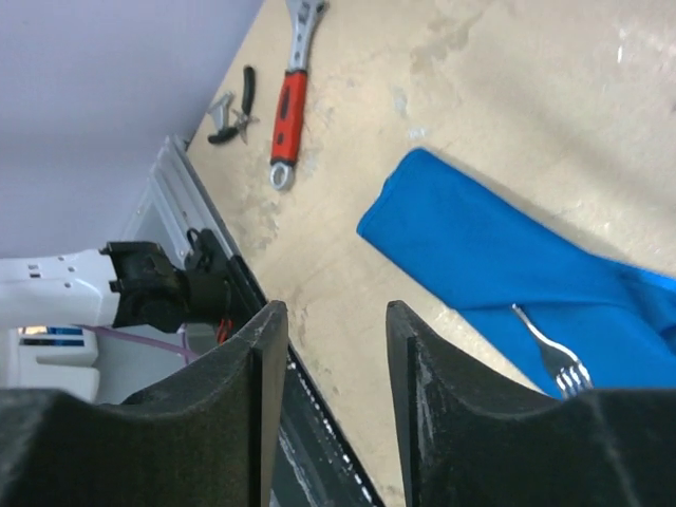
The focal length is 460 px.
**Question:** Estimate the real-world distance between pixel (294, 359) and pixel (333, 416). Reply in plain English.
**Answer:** The distance separating pixel (294, 359) and pixel (333, 416) is roughly 7.6 cm.

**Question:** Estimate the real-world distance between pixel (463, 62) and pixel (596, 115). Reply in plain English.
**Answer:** The distance separating pixel (463, 62) and pixel (596, 115) is roughly 12.2 cm.

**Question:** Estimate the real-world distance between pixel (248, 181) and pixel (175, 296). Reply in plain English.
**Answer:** The distance separating pixel (248, 181) and pixel (175, 296) is roughly 17.2 cm.

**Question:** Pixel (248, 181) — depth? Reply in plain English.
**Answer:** The distance from the camera to pixel (248, 181) is 57.4 cm.

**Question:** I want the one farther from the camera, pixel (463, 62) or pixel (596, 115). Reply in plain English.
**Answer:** In terms of distance to the camera, between pixel (463, 62) and pixel (596, 115) the larger belongs to pixel (463, 62).

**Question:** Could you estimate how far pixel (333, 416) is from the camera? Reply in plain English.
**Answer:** The estimated depth of pixel (333, 416) from the camera is 44.5 cm.

